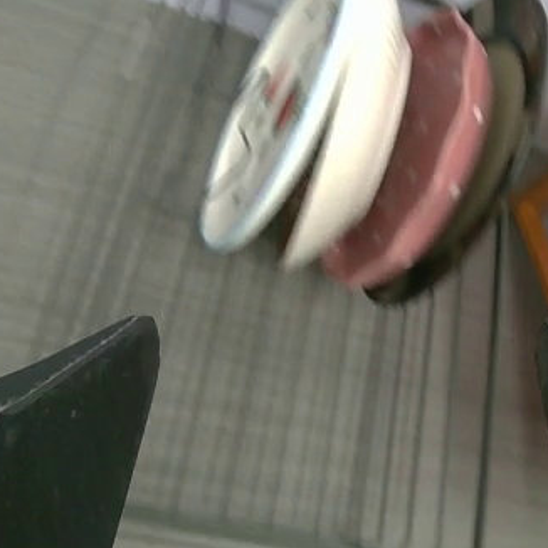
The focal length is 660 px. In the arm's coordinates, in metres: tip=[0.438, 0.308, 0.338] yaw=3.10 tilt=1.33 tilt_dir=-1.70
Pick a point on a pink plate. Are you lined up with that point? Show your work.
Pink plate: at (447, 105)
Spot straight below the gripper: (178, 481)
Offset right in the image: about 0.104 m
Offset up in the image: about 0.187 m
Image right, in the arm's axes = (cos(yaw), sin(yaw)) = (cos(3.10), sin(3.10)) = (-0.999, 0.042)
Image up, in the arm's axes = (-sin(yaw), cos(yaw)) = (-0.042, -0.999)
Move = offset right * image right + offset up * image up = 0.104 * (-0.999, 0.042) + 0.187 * (-0.042, -0.999) = (-0.112, -0.182) m
New position = tip + move = (0.438, 0.308) + (-0.112, -0.182) = (0.326, 0.126) m
Distance to move = sqrt((-0.112)^2 + (-0.182)^2) = 0.214 m
Lined up (within 0.02 m)? 0.214 >= 0.02, so no
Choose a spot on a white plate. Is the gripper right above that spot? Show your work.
White plate: at (254, 189)
Spot straight below the gripper: (178, 481)
Offset right in the image: about 0.013 m
Offset up in the image: about 0.153 m
Image right, in the arm's axes = (cos(yaw), sin(yaw)) = (cos(3.10), sin(3.10)) = (-0.999, 0.042)
Image up, in the arm's axes = (-sin(yaw), cos(yaw)) = (-0.042, -0.999)
Move = offset right * image right + offset up * image up = 0.013 * (-0.999, 0.042) + 0.153 * (-0.042, -0.999) = (-0.019, -0.152) m
New position = tip + move = (0.438, 0.308) + (-0.019, -0.152) = (0.419, 0.156) m
Distance to move = sqrt((-0.019)^2 + (-0.152)^2) = 0.153 m
Lined up (within 0.02 m)? 0.153 >= 0.02, so no
